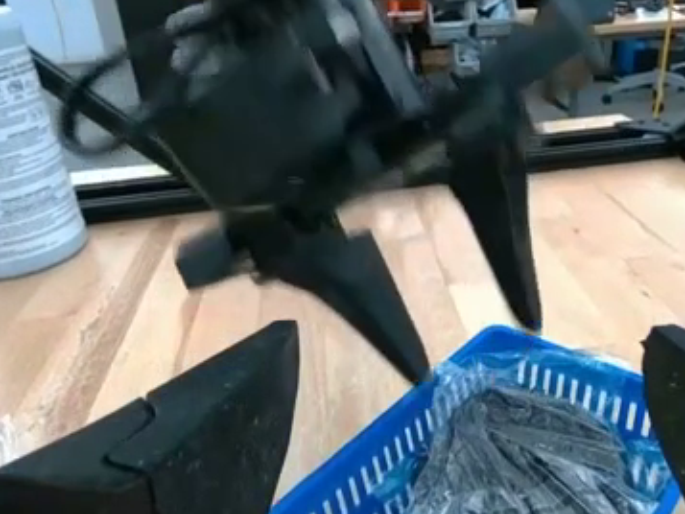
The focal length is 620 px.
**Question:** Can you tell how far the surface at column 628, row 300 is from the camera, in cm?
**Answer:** 42.2 cm.

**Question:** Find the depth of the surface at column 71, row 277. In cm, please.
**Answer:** 55.5 cm.

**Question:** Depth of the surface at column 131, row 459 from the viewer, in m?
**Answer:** 0.064 m.

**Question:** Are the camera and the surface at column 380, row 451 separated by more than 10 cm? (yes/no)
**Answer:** Yes.

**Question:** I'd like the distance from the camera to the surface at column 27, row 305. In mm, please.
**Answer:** 518 mm.

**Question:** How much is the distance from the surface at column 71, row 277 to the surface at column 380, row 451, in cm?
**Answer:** 38.7 cm.

